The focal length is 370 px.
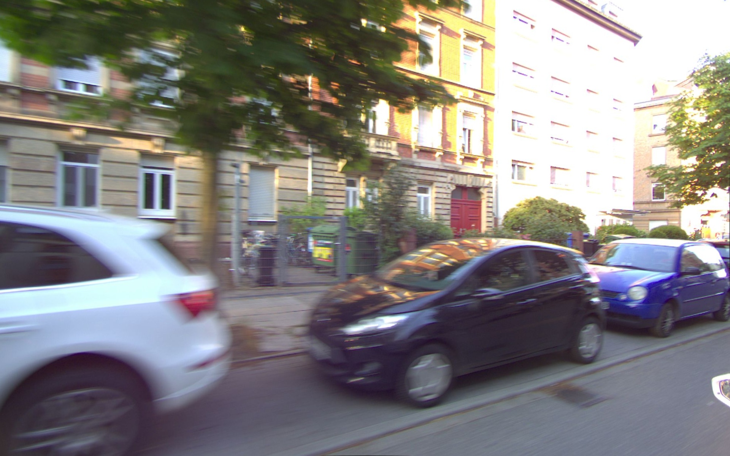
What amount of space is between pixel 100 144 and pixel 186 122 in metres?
10.7

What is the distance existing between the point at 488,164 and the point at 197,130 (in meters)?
19.4

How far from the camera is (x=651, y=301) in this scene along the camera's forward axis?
563 centimetres

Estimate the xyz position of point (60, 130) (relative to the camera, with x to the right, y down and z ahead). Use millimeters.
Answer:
(-9398, -2959, 11452)

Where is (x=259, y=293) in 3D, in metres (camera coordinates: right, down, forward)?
(-2.29, 1.29, 7.92)

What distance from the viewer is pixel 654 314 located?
5792mm

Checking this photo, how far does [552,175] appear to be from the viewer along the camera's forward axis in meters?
24.5

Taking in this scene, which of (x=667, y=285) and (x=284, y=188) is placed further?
(x=284, y=188)

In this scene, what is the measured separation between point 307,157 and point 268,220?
9.79 ft

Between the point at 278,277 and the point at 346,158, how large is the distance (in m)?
3.84

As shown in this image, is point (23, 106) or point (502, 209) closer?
point (23, 106)

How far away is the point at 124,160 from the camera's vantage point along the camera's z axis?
12.3 metres

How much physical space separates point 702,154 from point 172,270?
16.9 meters

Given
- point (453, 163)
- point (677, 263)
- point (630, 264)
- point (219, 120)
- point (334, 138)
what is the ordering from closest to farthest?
1. point (219, 120)
2. point (334, 138)
3. point (630, 264)
4. point (677, 263)
5. point (453, 163)

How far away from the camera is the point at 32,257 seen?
7.30ft

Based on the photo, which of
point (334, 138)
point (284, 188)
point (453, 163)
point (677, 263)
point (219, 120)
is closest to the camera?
point (219, 120)

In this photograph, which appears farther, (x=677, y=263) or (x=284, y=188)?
(x=284, y=188)

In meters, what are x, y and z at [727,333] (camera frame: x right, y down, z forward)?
(5.74, 1.57, 5.98)

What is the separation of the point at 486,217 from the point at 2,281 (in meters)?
21.0

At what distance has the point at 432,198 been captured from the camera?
19.2 meters

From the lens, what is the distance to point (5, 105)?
1078 centimetres

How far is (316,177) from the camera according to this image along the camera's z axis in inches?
624

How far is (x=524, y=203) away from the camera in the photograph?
66.7 ft
